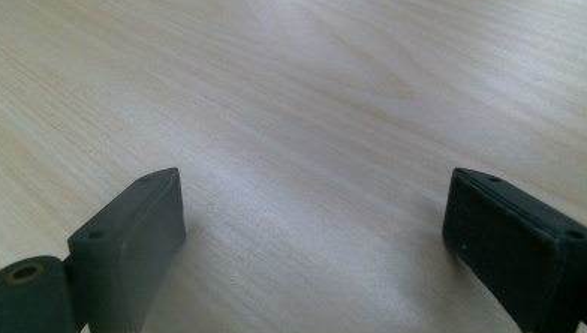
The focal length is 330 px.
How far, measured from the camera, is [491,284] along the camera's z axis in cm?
7.5

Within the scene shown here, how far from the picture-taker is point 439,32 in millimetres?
147

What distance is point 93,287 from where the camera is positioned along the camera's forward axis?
2.30 inches

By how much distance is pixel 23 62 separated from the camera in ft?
0.450

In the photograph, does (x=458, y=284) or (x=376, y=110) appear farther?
(x=376, y=110)

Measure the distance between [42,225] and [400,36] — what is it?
0.157 meters

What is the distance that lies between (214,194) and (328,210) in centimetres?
3.9

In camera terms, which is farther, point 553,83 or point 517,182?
point 553,83

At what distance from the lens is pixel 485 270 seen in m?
0.077

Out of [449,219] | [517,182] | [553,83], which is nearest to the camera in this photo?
[449,219]

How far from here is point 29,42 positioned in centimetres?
14.3

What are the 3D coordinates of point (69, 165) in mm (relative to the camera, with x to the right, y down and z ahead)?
(-81, 0, 115)

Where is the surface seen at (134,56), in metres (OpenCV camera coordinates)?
(-0.069, -0.048, 0.139)

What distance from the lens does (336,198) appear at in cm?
11.1

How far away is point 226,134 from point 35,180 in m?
0.070

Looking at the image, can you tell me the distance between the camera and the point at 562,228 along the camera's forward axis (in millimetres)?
62

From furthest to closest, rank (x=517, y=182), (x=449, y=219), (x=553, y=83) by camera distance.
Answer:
1. (x=553, y=83)
2. (x=517, y=182)
3. (x=449, y=219)

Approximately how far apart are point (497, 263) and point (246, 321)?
2.62 inches

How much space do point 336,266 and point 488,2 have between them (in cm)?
14.6

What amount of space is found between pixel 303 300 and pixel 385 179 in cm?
4.9

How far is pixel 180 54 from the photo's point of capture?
0.139 meters

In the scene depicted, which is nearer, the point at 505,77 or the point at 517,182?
the point at 517,182

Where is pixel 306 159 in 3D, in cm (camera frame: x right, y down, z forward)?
(0.4, -0.2, 11.7)
